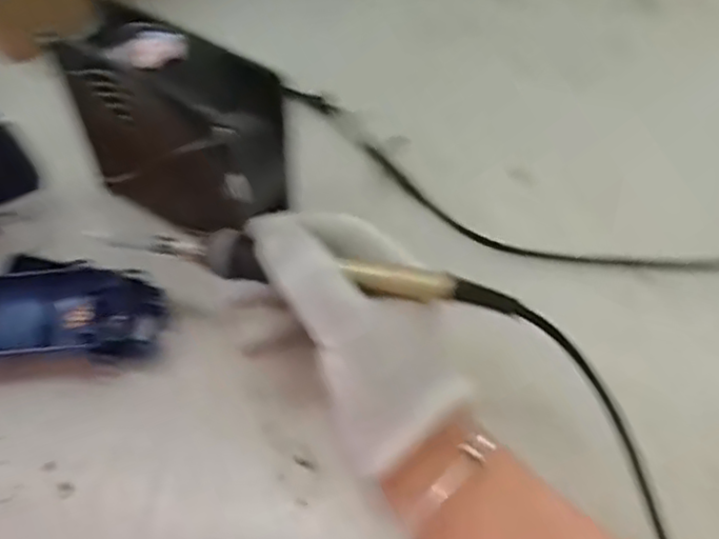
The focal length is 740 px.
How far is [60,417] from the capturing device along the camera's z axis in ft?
1.187

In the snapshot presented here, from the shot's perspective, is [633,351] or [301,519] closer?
[301,519]

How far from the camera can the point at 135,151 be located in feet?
1.228

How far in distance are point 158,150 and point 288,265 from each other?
99mm

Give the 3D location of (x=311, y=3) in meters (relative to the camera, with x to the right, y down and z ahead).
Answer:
(-0.036, -0.193, 0.536)

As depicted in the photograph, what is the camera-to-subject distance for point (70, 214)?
1.384ft

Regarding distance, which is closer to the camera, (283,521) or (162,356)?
(283,521)

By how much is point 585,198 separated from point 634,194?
3.1cm

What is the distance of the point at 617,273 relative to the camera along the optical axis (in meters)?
0.429

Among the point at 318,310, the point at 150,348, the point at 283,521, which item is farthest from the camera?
the point at 150,348

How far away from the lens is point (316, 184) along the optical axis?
0.403 meters

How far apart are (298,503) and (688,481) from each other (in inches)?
7.10

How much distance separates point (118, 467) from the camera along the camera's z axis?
1.158ft

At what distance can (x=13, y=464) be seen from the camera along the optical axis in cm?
34.7

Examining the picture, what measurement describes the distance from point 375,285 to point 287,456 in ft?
0.338

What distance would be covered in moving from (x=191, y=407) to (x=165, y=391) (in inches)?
0.66

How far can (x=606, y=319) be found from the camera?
399 mm

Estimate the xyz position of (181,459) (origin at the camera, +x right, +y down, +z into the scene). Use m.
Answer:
(-0.088, 0.094, 0.359)

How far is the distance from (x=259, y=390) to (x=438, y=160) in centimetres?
19.5

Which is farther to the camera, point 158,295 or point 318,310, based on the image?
point 158,295

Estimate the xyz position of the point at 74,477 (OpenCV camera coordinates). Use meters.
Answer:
(-0.138, 0.101, 0.346)

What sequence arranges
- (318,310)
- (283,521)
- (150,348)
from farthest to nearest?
(150,348)
(283,521)
(318,310)

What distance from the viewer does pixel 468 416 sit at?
317 mm
